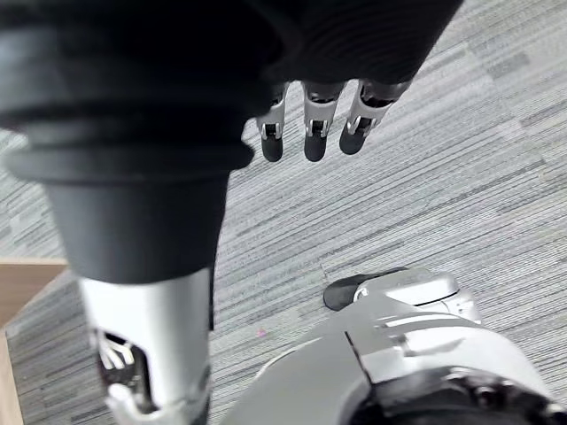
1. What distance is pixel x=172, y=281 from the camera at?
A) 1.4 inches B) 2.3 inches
B) 2.3 inches
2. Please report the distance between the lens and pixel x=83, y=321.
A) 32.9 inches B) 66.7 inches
A) 32.9 inches
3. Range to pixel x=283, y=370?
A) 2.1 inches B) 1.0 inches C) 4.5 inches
C) 4.5 inches
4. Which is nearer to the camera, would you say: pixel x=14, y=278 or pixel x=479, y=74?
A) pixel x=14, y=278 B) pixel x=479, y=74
B) pixel x=479, y=74
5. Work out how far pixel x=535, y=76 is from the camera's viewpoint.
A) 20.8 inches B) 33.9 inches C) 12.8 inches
A) 20.8 inches
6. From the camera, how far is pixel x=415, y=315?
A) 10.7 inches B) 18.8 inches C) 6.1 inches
C) 6.1 inches
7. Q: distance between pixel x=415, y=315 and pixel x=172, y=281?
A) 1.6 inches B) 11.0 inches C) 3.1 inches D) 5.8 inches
D) 5.8 inches
